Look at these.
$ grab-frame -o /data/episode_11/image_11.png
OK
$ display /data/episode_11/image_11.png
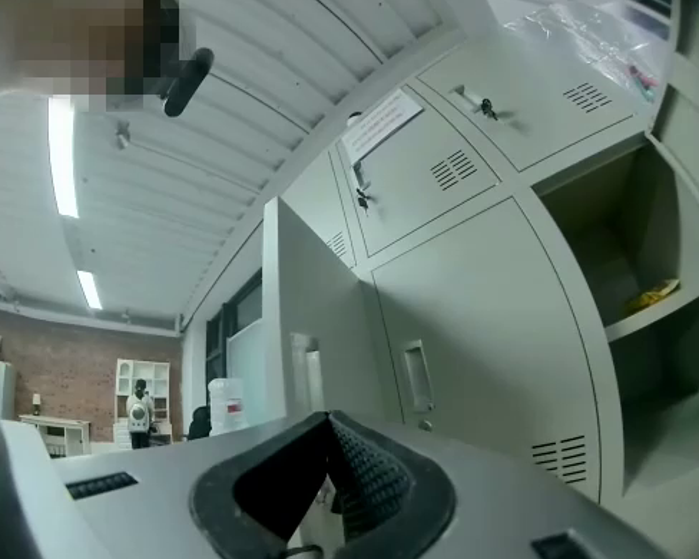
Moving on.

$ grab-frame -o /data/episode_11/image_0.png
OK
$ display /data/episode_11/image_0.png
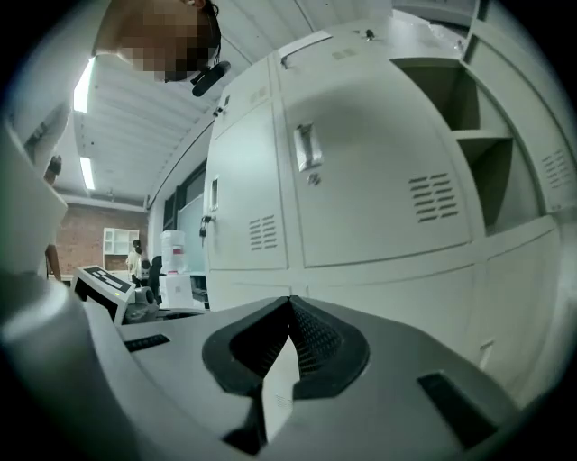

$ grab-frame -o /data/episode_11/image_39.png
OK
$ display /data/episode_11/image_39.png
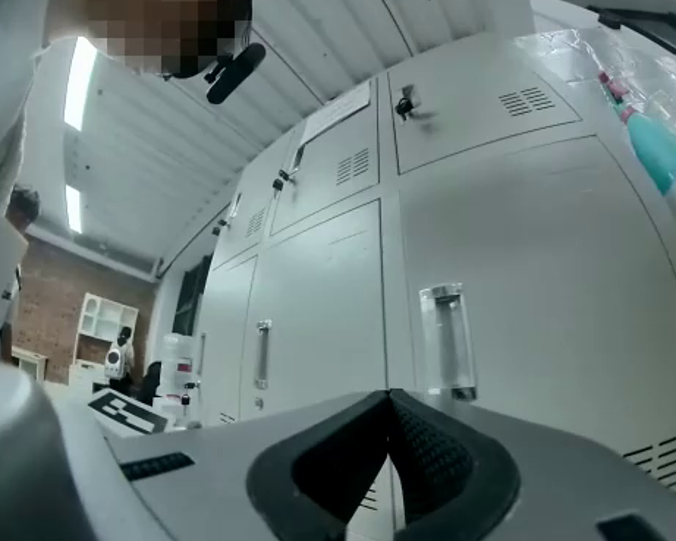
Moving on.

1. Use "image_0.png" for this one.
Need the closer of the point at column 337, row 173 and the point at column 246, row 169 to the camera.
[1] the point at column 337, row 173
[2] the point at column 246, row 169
[1] the point at column 337, row 173
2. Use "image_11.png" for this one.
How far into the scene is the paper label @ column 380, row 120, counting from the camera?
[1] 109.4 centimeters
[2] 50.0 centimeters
[2] 50.0 centimeters
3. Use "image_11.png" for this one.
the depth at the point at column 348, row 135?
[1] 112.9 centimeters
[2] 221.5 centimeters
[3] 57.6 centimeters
[3] 57.6 centimeters
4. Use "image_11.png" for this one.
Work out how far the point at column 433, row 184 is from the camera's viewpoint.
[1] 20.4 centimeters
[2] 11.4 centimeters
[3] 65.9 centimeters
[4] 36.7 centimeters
[4] 36.7 centimeters
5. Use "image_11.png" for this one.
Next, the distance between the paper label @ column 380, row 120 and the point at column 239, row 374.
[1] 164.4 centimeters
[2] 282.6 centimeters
[2] 282.6 centimeters
